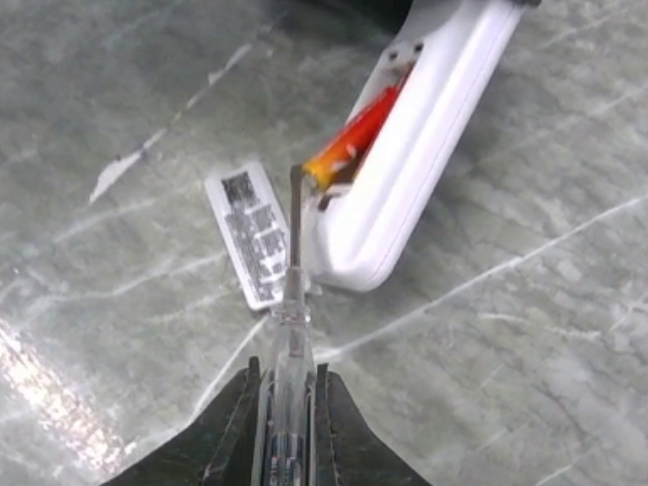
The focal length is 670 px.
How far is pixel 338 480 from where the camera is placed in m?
0.083

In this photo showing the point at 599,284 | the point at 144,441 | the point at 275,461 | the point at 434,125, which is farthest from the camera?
the point at 599,284

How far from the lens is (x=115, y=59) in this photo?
267 millimetres

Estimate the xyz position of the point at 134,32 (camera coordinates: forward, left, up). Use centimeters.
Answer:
(27.1, 7.6, 8.3)

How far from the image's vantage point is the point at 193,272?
24.7 centimetres

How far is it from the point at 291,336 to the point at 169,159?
124mm

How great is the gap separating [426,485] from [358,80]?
0.684 feet

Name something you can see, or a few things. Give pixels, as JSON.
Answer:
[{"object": "clear-handled screwdriver", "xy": [279, 485]}]

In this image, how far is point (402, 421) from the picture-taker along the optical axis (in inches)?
9.31

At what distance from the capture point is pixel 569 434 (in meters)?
0.238

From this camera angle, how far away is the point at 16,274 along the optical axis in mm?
243

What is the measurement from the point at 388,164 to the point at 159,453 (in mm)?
123

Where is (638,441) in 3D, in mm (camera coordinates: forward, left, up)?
(239, -116, -73)

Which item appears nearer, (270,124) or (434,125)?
(434,125)

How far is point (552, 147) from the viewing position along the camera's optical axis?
267mm

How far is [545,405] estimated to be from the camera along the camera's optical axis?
0.241 metres

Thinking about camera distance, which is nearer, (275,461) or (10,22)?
(275,461)

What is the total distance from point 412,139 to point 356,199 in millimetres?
24
